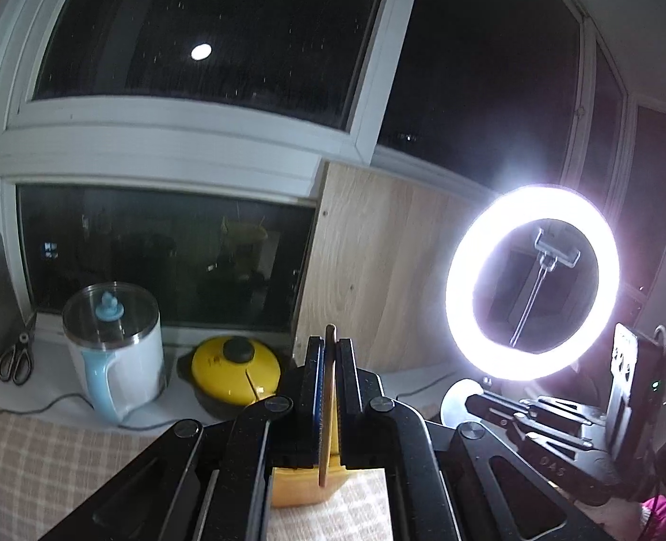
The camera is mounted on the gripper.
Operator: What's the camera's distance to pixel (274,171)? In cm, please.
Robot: Approximately 43.0 cm.
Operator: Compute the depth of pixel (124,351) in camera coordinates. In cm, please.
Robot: Approximately 30.7 cm.
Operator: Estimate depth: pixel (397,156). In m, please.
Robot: Approximately 0.547 m.
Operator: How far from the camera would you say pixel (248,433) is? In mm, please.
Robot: Approximately 64 mm.
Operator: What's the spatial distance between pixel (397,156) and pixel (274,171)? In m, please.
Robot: Approximately 0.260 m.
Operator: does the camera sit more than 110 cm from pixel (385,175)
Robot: No.
